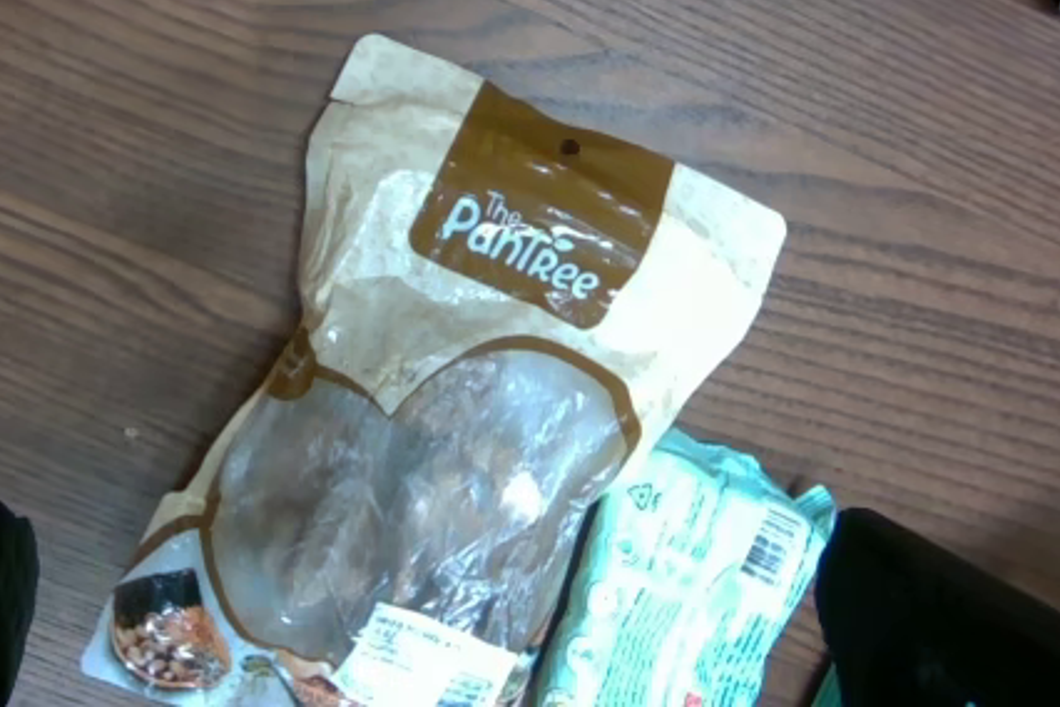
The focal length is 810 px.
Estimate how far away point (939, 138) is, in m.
0.29
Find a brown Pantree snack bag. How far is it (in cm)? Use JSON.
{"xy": [464, 431], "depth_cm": 24.6}
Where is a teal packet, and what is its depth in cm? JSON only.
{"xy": [688, 583], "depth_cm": 27.0}
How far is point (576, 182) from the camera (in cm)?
25.4
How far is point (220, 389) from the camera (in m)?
0.28
